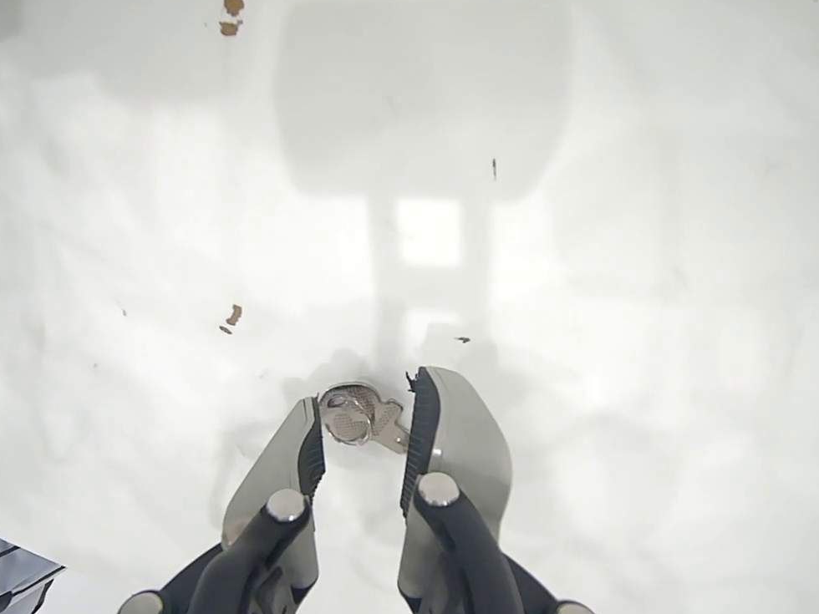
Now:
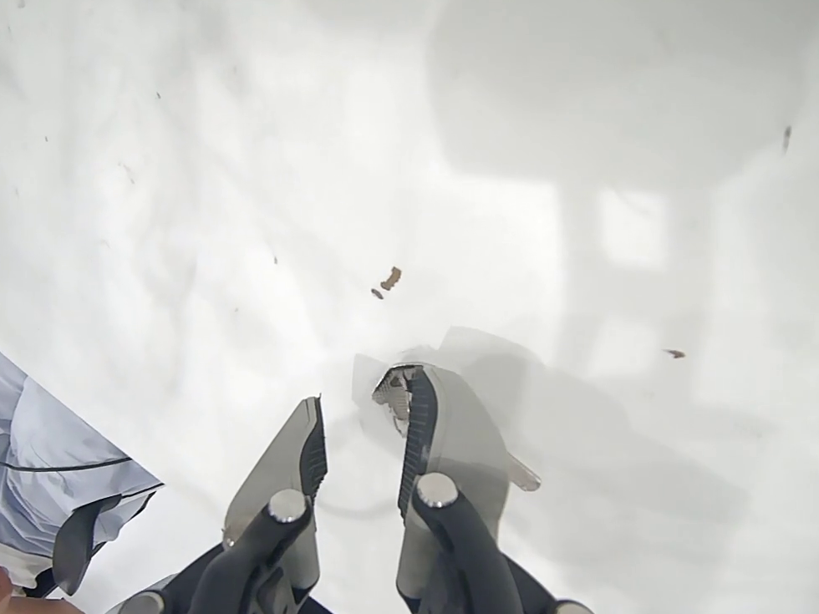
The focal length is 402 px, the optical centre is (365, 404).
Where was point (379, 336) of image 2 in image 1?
[237, 366]
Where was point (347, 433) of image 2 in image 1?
[230, 462]
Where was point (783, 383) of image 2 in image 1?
[548, 343]
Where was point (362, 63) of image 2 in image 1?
[167, 134]
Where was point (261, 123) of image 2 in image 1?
[85, 191]
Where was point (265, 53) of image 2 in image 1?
[77, 130]
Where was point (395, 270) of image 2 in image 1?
[236, 307]
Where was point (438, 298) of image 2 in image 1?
[278, 324]
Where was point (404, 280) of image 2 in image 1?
[245, 314]
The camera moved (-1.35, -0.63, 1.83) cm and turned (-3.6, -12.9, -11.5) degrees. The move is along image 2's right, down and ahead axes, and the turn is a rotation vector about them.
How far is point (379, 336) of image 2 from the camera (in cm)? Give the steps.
Same point in image 1: (237, 366)
Lens distortion: small
Corrected for the turn = (237, 366) rotated by (3.6, 12.9, 11.5) degrees = (342, 327)
Disparity in x = 342 - 379 = -37 px
Pixels from centre = 342 - 365 = -23 px
Depth = (focal length * move right - pixels from centre * move ahead) / disparity = (402 * (-1.35) - (-23) * 1.83) / (-37) = (-542.7 - (-42.09)) / (-37) = -500.61 / (-37) = 13.5 cm
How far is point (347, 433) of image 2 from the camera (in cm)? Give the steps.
Same point in image 1: (230, 462)
Lens distortion: small
Corrected for the turn = (230, 462) rotated by (3.6, 12.9, 11.5) degrees = (319, 417)
Disparity in x = 319 - 347 = -28 px
Pixels from centre = 319 - 365 = -46 px
Depth = (focal length * move right - pixels from centre * move ahead) / disparity = (402 * (-1.35) - (-46) * 1.83) / (-28) = (-542.7 - (-84.18)) / (-28) = -458.52 / (-28) = 16.4 cm
